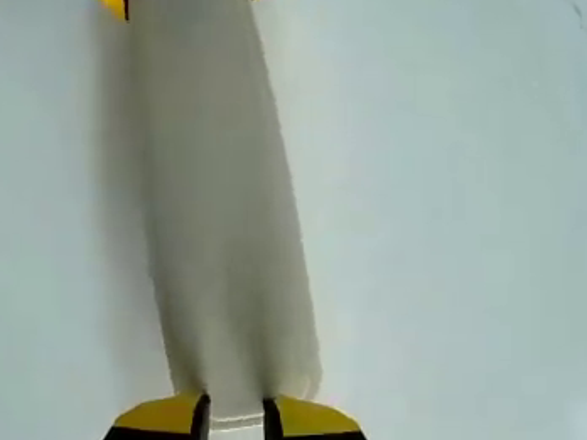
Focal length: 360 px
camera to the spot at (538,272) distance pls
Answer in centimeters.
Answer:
Its depth is about 17.8cm.
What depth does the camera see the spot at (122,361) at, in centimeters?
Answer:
Roughly 13.7cm from the viewpoint.
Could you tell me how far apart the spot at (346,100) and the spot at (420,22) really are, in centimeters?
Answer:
roughly 8.6cm
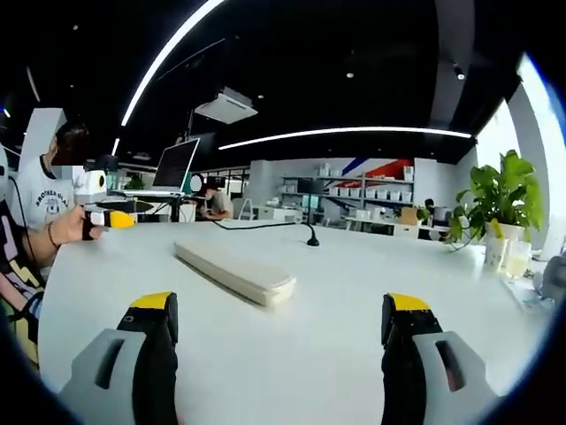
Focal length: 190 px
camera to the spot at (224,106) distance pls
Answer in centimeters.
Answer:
Its depth is about 299.7cm.
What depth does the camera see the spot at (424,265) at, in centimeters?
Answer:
Roughly 34.7cm from the viewpoint.
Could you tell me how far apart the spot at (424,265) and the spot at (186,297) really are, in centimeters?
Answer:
roughly 49.4cm
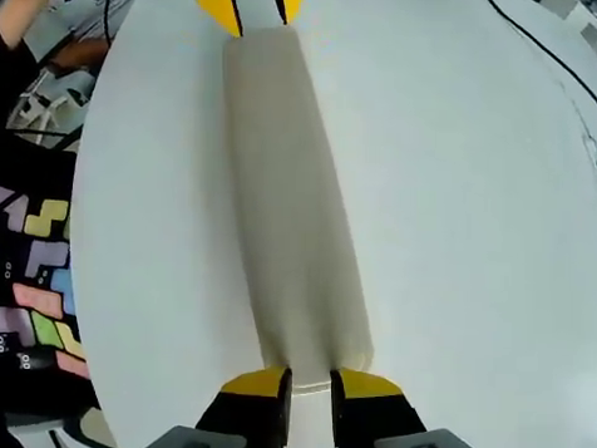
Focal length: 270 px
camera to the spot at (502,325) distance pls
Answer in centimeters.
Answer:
Its depth is about 13.8cm.
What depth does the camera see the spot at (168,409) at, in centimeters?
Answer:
Roughly 13.7cm from the viewpoint.
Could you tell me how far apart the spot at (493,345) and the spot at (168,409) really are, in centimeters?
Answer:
roughly 23.9cm
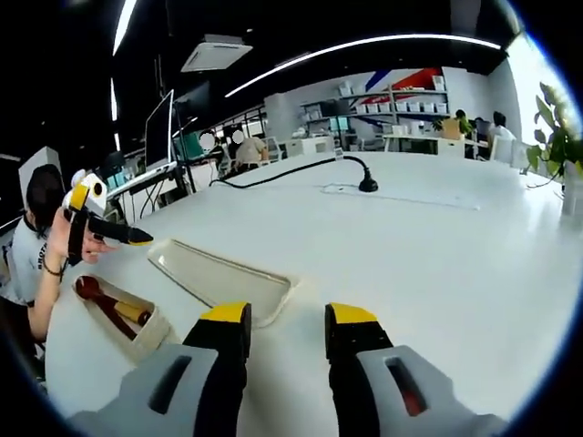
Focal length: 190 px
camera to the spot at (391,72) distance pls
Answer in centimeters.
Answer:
Its depth is about 333.0cm.
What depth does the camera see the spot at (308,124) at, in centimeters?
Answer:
Roughly 507.5cm from the viewpoint.
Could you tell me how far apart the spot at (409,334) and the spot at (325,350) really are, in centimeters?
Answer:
roughly 5.6cm
